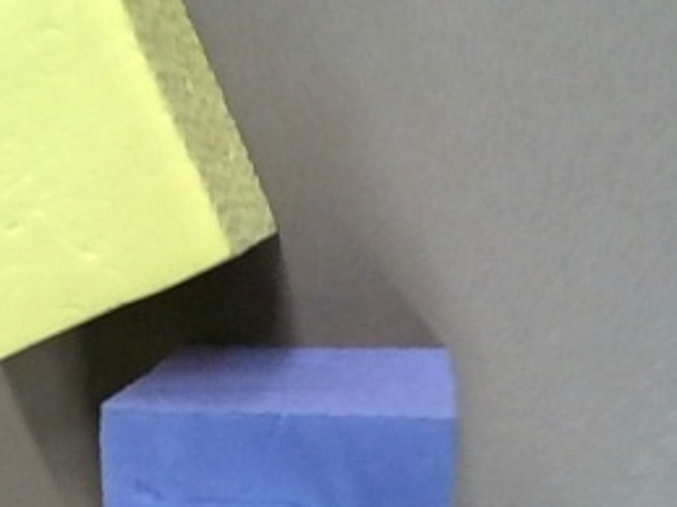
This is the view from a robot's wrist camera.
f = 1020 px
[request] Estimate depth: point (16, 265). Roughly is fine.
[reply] around 16 cm
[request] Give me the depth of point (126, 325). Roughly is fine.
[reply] around 22 cm
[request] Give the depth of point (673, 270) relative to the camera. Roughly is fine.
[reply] around 22 cm
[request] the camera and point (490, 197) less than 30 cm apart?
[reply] yes
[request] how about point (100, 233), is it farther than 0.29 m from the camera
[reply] no
